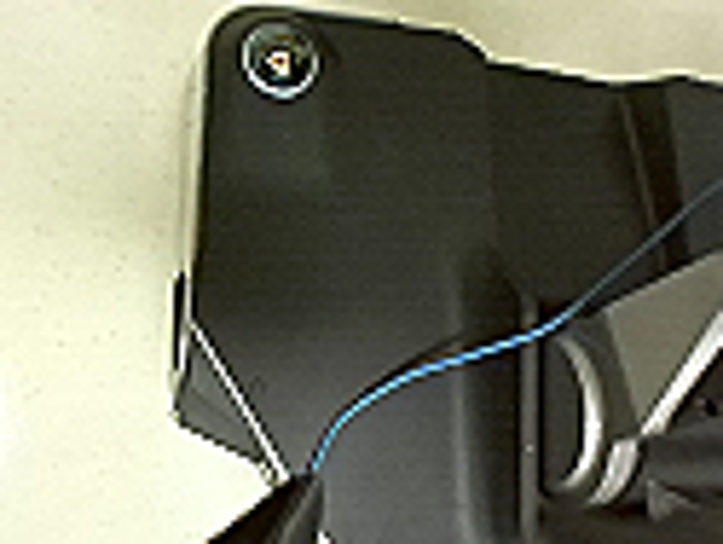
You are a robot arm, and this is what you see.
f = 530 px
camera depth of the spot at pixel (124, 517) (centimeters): 62.3
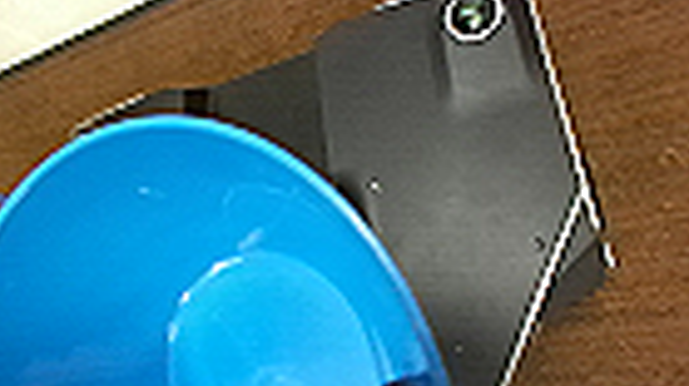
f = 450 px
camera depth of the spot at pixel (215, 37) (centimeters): 80.0
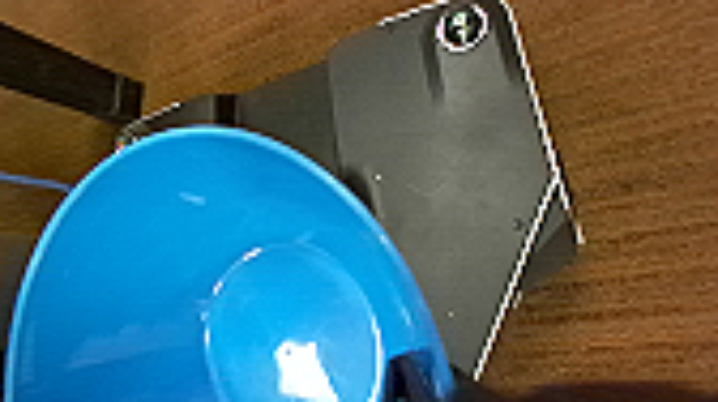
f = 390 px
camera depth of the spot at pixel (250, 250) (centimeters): 19.4
